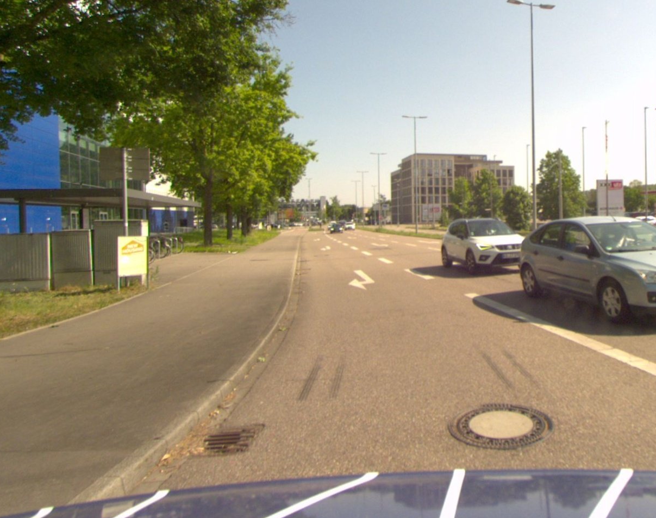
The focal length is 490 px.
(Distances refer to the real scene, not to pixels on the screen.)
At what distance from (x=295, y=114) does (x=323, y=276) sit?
61.9ft

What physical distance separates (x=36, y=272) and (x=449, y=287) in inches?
373

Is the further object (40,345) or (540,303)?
(540,303)

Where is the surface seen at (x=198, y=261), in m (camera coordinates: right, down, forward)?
(-5.18, 0.04, 24.09)

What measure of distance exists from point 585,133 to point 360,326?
2450 inches

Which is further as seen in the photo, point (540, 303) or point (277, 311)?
point (277, 311)

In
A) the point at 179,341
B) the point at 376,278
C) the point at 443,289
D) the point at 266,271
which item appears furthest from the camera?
the point at 266,271

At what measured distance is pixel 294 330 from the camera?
28.1 ft

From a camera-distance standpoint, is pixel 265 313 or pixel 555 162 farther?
pixel 555 162

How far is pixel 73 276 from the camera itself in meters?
13.7

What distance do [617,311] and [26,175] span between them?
51.2 metres

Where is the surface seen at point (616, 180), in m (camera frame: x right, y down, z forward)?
(29.30, -7.82, 44.53)

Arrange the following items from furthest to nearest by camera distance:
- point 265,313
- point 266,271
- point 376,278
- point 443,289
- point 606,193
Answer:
point 606,193 → point 266,271 → point 376,278 → point 443,289 → point 265,313

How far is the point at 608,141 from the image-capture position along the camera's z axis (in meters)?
42.0

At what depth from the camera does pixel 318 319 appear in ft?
30.8

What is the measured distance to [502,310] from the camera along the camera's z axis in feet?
28.4

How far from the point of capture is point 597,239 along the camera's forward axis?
336 inches

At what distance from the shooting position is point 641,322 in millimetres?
5485

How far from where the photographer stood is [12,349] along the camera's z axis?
7633 millimetres

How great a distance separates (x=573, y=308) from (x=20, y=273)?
12.3 meters

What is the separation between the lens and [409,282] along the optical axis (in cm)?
1342

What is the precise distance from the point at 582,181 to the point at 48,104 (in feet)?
179

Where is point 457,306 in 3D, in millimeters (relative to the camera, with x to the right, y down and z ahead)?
(2519, 921, 9168)
